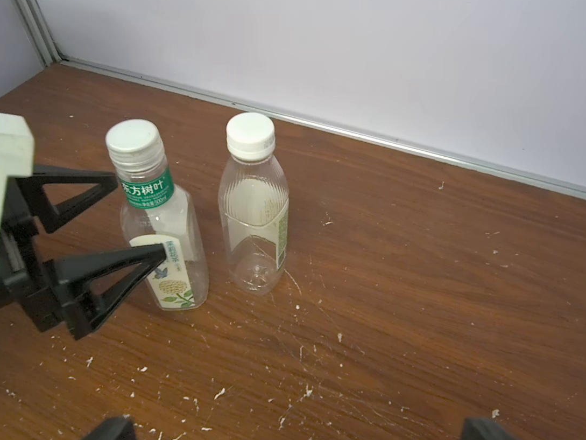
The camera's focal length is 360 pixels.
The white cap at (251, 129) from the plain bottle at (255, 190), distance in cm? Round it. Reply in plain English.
Somewhere around 5 centimetres.
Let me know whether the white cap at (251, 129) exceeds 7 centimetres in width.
no
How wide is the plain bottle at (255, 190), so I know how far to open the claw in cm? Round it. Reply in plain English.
About 7 centimetres.
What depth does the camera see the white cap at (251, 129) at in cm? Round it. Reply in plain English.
Looks like 31 centimetres.
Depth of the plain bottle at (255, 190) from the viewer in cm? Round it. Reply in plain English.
Estimated at 33 centimetres.
